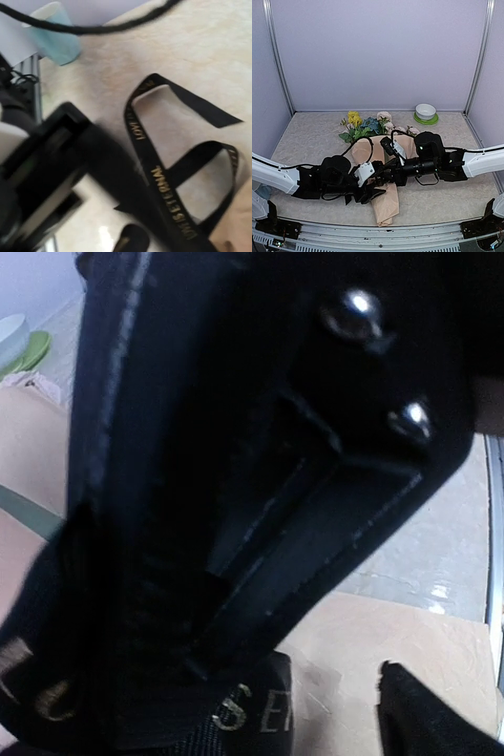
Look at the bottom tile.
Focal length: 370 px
How far from the camera would you say the spot at pixel (455, 534) is?
Around 24.2 centimeters.
Going by depth from the camera, is the spot at pixel (322, 616) the nearer one relative to the spot at pixel (29, 348)?
Yes.
Identify the one closer to the camera: the spot at pixel (312, 722) or the spot at pixel (456, 551).
Looks like the spot at pixel (312, 722).
How far into the scene is the spot at pixel (424, 613), counting from the camera?
That's 15.0 centimeters.
I'm wondering how far the spot at pixel (312, 722) is from the spot at pixel (455, 534).
About 18.2 centimeters, straight-line.
Estimate how far from the lens the spot at pixel (0, 397) is.
Close to 23.6 centimeters.
